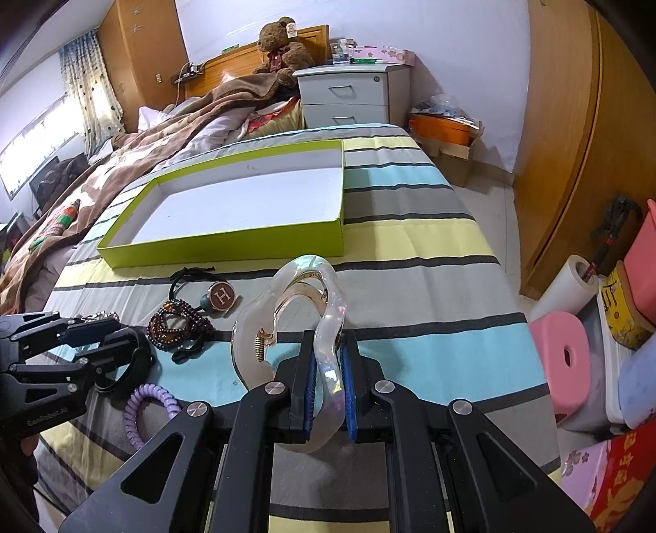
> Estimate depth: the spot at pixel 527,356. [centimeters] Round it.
11 cm
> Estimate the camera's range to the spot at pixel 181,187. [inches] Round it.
12 in
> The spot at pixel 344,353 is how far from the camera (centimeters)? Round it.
10 cm
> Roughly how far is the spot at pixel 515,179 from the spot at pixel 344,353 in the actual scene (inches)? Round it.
56 in
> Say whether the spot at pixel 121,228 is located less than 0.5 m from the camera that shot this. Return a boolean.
true
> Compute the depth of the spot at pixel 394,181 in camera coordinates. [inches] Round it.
9 in
